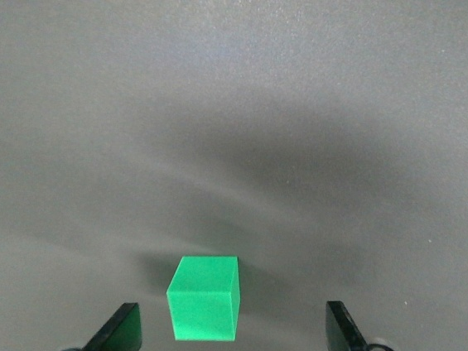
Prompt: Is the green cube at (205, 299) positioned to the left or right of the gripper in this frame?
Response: Left.

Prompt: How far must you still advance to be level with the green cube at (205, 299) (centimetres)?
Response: ~0.9 cm.

